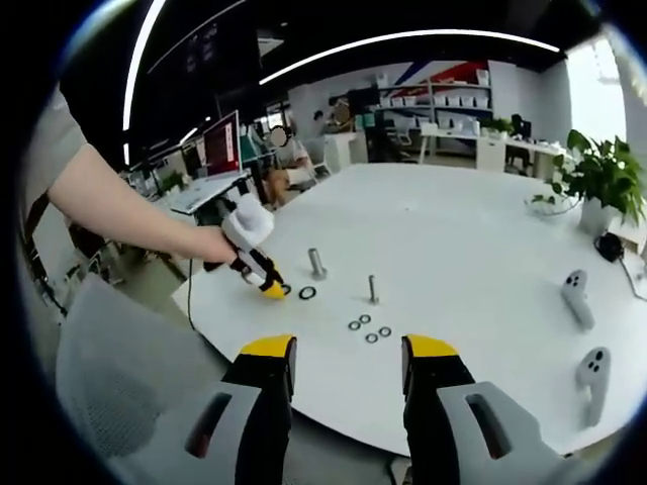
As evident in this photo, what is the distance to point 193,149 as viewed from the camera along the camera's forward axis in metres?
3.711

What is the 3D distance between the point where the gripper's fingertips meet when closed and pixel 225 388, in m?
0.089

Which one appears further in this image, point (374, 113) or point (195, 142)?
point (195, 142)

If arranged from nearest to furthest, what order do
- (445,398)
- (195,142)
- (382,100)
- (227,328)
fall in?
(445,398), (227,328), (195,142), (382,100)

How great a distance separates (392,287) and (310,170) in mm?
2216

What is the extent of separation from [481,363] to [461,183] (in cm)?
74.6

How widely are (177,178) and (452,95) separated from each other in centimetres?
575.6

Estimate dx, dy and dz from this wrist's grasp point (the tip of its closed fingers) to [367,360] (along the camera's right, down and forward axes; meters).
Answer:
(0.027, 0.106, 0.136)

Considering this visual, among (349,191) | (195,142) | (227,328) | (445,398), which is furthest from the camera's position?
(195,142)

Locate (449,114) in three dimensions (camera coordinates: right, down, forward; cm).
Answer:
(256.8, -302.2, 389.0)

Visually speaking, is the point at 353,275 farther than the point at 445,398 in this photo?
Yes

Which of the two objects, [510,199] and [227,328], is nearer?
[227,328]

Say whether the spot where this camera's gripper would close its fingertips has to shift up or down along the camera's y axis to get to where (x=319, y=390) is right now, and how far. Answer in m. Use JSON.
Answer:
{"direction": "down", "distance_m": 0.139}

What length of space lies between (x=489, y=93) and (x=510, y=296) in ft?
17.727

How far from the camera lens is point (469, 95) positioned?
132.28 inches

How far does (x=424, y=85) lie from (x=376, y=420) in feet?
18.903

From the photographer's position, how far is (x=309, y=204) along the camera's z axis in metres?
0.796

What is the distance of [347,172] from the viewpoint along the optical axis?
1.114m

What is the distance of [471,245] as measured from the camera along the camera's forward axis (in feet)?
1.395

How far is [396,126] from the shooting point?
4.754 meters

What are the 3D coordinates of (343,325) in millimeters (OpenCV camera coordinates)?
(5, 131, 322)

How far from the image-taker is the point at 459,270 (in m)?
0.371

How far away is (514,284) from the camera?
0.302 meters

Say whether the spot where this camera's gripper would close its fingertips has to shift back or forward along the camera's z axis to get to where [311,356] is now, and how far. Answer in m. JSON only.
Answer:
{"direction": "forward", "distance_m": 0.155}

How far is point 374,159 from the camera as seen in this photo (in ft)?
13.038

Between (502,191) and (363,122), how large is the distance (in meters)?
3.596

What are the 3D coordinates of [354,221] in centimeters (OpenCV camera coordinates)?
(4.1, -6.1, 61.2)
